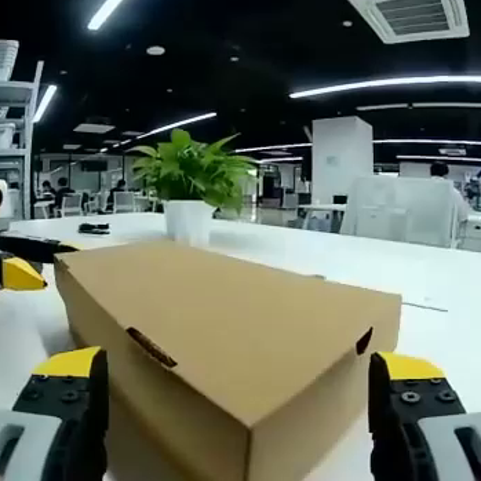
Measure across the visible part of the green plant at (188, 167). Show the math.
Real size ≈ 35.4 cm
Edges: (135, 162), (248, 173)
Size in the image = √((248 − 135)² + (173 − 162)²) = 114 px
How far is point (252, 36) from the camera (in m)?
2.67
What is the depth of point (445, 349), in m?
0.23
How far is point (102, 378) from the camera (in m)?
0.09
